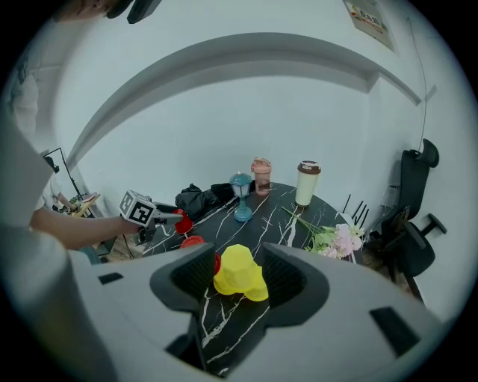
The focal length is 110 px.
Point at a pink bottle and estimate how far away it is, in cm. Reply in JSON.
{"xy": [261, 166], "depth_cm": 51.1}
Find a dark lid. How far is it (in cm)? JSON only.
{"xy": [311, 167], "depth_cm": 36.1}
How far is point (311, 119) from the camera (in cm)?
50.9
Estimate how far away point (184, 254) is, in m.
0.067
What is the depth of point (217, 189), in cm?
54.9
